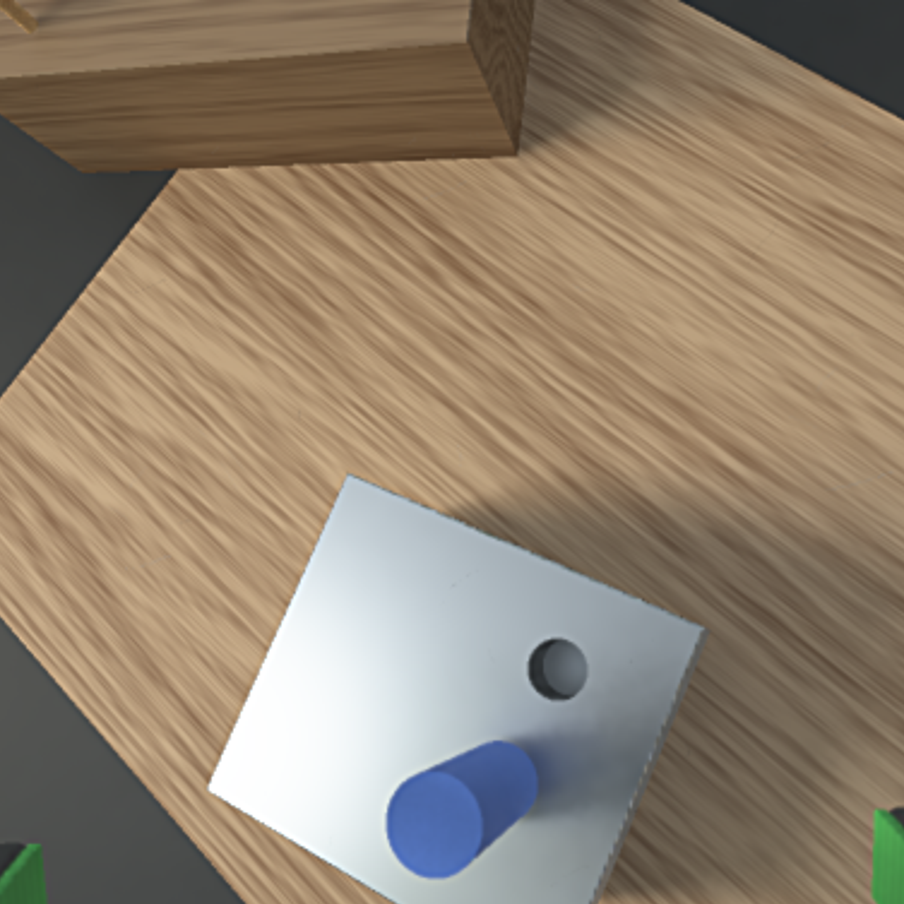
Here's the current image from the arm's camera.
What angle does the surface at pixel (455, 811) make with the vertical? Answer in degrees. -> 90
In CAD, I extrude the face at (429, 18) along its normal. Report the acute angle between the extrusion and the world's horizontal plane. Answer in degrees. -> 90
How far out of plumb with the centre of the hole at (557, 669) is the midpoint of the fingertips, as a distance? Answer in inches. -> 0.9
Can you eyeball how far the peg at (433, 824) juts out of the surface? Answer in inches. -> 1.8
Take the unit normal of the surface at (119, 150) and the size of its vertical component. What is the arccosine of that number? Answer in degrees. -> 90
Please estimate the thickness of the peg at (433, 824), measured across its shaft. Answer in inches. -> 0.7
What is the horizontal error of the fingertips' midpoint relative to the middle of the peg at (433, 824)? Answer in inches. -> 0.5
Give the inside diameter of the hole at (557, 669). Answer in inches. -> 0.5
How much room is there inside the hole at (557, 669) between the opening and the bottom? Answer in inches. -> 0.7
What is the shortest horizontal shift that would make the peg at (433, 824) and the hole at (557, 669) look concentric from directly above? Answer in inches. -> 1.1
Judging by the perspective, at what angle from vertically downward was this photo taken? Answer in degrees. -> 20
